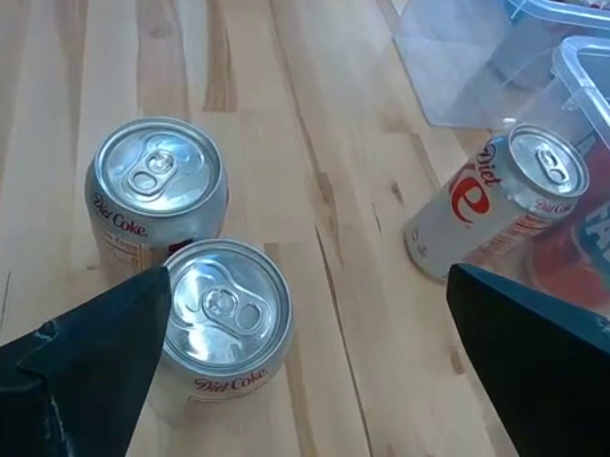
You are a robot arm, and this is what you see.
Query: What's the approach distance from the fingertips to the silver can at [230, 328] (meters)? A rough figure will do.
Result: Around 0.04 meters forward.
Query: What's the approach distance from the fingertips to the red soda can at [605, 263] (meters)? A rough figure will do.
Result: Around 0.17 meters forward.
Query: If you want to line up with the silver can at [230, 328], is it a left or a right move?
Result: Left, I think.
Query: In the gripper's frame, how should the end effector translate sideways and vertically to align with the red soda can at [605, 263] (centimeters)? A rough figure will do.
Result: It's 21 centimeters to the right and 8 centimeters down in the gripper's frame.
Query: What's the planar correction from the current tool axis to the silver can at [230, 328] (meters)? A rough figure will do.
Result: To center the silver can at [230, 328] on the tool axis, the gripper moves 0.03 meters to the left and 0.04 meters down.
